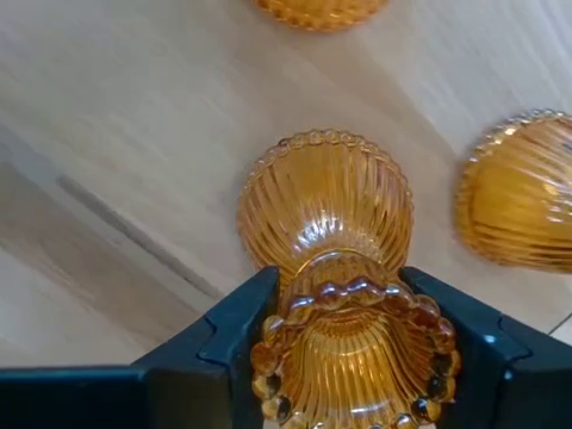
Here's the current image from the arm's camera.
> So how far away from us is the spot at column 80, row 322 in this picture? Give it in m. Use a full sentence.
The camera is separated from the spot at column 80, row 322 by 0.213 meters.
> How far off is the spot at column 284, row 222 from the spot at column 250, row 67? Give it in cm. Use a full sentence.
Going straight from the spot at column 250, row 67 to the spot at column 284, row 222 covers 6.0 centimeters.
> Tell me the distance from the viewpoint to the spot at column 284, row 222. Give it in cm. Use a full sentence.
Measured from the camera, the spot at column 284, row 222 is 12.3 centimeters away.
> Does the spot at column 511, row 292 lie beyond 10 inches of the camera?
no
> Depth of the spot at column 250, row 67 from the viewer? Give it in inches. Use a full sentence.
The distance from the camera to the spot at column 250, row 67 is 5.5 inches.
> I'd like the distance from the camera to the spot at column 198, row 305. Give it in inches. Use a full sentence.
From the lens, the spot at column 198, row 305 is about 8.5 inches away.
